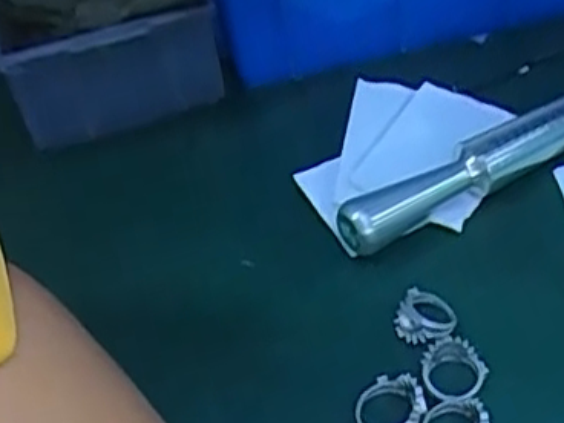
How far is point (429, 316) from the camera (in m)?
0.33
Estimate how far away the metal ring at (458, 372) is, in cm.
31.3
